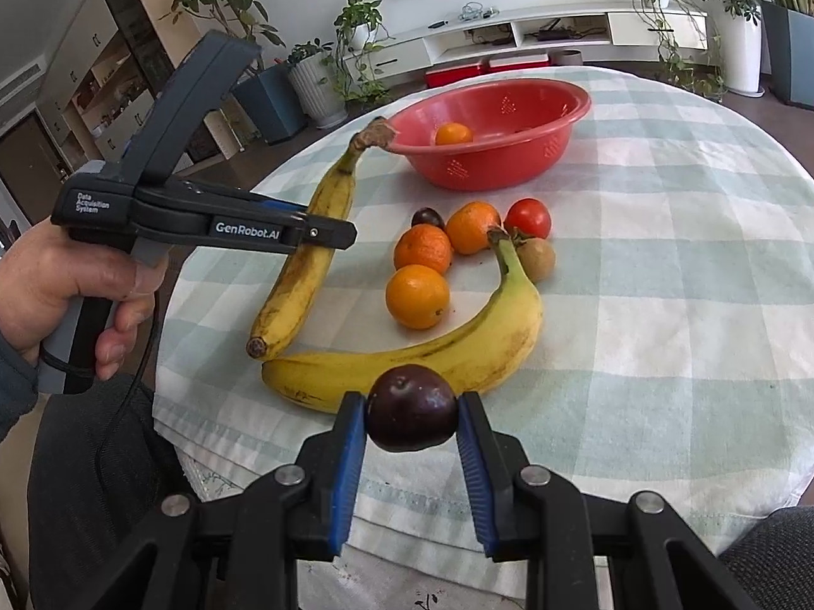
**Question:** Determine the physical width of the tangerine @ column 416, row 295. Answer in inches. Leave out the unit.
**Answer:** 1.4

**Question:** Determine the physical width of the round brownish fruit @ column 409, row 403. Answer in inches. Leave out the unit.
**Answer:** 1.0

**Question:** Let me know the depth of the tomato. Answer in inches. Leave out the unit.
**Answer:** 9.1

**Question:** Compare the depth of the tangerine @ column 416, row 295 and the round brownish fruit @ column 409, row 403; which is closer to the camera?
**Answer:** round brownish fruit

